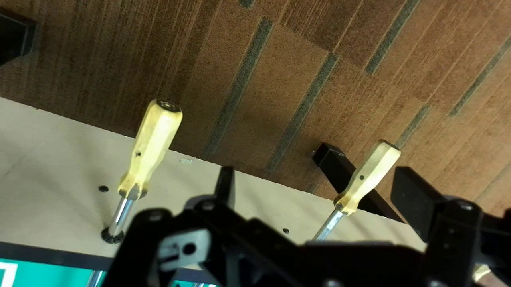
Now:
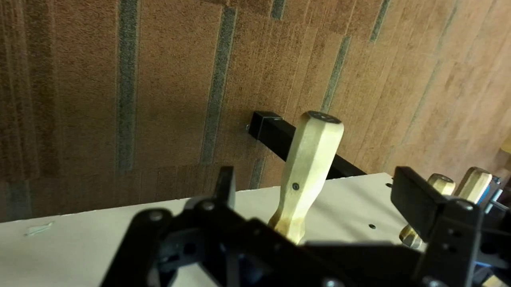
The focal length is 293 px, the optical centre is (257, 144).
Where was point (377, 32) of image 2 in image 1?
[458, 109]
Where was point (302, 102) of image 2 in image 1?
[367, 149]
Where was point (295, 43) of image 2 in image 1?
[377, 97]
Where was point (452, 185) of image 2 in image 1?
hidden
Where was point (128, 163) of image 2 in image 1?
[213, 147]
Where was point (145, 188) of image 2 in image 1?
hidden
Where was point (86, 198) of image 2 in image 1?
hidden
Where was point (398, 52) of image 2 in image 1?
[474, 134]
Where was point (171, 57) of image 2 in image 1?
[276, 79]
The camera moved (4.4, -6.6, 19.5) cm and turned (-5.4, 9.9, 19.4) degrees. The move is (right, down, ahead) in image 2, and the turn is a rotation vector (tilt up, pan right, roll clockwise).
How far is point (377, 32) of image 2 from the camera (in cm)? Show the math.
Match in image 1: (458, 109)
Lens distortion: small
Corrected for the turn = (458, 109) rotated by (5.4, -9.9, -19.4) degrees = (370, 33)
Parallax in x = 370 - 377 = -7 px, too small to triangulate
Depth ≈ 140.6 cm
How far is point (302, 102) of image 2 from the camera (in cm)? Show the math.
Match in image 1: (367, 149)
Lens distortion: small
Corrected for the turn = (367, 149) rotated by (5.4, -9.9, -19.4) degrees = (305, 95)
Parallax in y = 95 - 102 = -7 px, too small to triangulate
Depth ≈ 134.3 cm
